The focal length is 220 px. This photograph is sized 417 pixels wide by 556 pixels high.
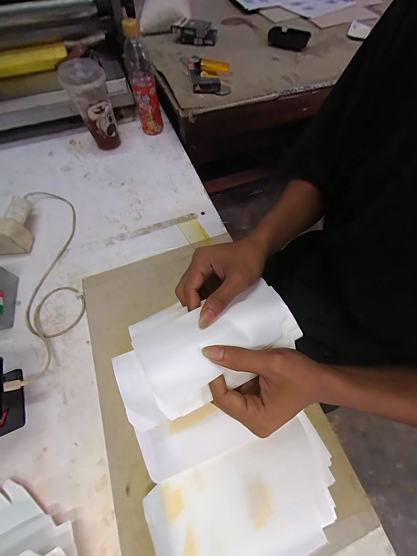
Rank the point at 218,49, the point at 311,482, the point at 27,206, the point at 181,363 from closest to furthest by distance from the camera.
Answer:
the point at 181,363
the point at 311,482
the point at 27,206
the point at 218,49

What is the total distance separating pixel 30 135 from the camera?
59.0cm

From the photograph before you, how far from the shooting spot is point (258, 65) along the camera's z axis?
1.912 feet

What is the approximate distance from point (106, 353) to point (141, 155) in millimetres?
476

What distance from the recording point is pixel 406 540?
75.4cm

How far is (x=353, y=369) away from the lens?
0.246 m

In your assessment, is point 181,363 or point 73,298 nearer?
point 181,363

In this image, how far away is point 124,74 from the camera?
1.935 ft

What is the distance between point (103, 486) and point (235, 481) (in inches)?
6.36

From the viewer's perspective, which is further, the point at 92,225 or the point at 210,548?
the point at 92,225

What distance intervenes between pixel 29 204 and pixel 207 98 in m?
0.447

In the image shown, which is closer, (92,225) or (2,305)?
(2,305)

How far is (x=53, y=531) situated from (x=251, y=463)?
22.7cm

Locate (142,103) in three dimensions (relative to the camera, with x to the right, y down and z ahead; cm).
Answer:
(-15.9, -41.7, 53.0)

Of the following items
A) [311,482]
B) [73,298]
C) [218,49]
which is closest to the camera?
[311,482]

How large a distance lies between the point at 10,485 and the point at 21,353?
16.0cm

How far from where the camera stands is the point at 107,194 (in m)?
0.500

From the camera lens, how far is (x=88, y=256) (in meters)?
0.415

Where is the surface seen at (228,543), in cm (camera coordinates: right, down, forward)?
(2.1, 28.5, 23.7)

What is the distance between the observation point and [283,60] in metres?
0.599

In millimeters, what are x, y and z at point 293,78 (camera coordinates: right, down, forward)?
(210, -494, 549)

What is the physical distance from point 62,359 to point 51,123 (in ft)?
2.038

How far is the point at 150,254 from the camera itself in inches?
16.33
